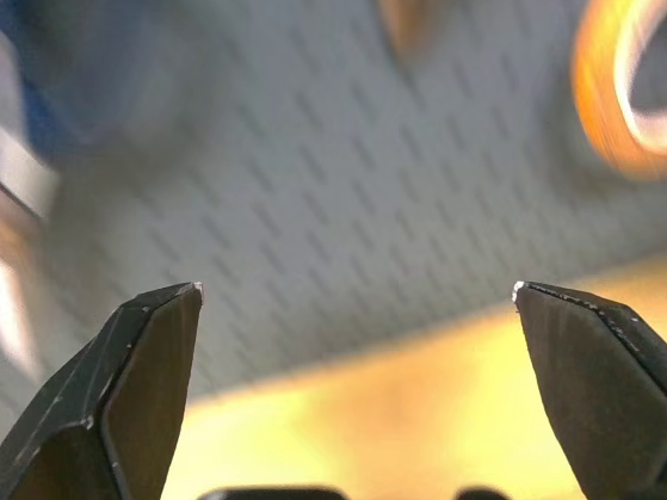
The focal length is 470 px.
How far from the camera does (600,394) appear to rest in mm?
77

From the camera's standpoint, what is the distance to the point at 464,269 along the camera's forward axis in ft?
0.962

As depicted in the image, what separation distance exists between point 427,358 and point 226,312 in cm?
13.8

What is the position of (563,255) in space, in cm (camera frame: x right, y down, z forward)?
(15.5, 0.4, 31.9)

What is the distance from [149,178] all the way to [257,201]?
0.048 metres

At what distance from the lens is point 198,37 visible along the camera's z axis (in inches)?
6.67

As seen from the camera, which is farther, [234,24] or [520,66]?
[520,66]

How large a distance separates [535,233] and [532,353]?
213 millimetres

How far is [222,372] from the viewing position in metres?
0.285

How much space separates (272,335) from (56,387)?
216mm

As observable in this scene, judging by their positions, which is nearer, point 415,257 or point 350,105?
point 350,105

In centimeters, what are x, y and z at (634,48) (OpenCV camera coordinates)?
(12.1, -8.1, 19.1)

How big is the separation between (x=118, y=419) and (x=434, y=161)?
20.2 cm

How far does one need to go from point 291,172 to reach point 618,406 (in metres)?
0.166

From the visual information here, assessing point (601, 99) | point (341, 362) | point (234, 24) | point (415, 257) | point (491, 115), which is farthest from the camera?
point (341, 362)

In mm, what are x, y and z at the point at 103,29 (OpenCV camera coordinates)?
(-78, -75, 157)

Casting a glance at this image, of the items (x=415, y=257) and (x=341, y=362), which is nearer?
(x=415, y=257)

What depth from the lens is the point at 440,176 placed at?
24.2cm

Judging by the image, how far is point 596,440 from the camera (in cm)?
7.8

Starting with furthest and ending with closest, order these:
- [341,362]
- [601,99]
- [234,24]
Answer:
[341,362], [601,99], [234,24]

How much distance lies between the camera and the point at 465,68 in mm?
211

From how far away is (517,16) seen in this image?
0.669ft

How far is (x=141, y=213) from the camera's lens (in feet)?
0.671
